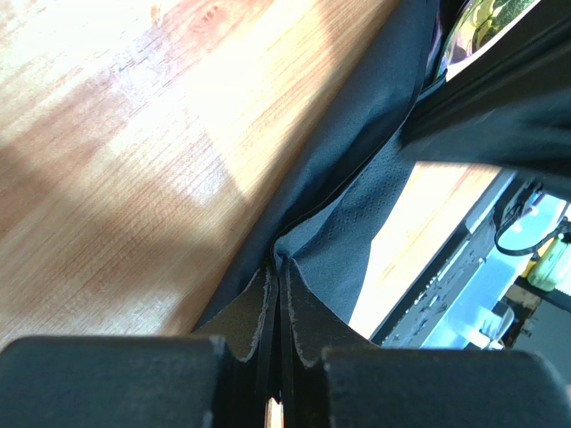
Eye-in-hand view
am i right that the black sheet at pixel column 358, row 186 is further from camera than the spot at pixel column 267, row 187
Yes.
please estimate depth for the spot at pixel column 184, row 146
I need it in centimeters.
10.2 centimeters.
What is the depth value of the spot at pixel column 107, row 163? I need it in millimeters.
89 millimeters.
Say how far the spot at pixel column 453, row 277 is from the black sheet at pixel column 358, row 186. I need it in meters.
0.292 meters.
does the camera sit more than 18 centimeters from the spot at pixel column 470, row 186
Yes.
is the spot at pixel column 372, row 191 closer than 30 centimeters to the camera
Yes.
